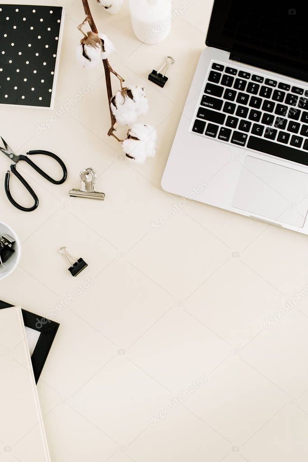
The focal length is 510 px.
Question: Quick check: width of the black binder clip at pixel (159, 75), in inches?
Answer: 1.0 in

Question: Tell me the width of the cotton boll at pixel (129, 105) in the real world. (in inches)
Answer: 2.4 in

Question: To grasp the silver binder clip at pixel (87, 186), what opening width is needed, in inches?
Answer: 2.0 in

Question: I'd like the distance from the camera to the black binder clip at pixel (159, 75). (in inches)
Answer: 29.9 in

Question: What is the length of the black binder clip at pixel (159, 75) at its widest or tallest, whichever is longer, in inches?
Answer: 1.8 in

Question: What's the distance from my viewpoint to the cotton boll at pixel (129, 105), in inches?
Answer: 28.2 in

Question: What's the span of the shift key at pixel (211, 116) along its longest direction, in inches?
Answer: 1.6 in

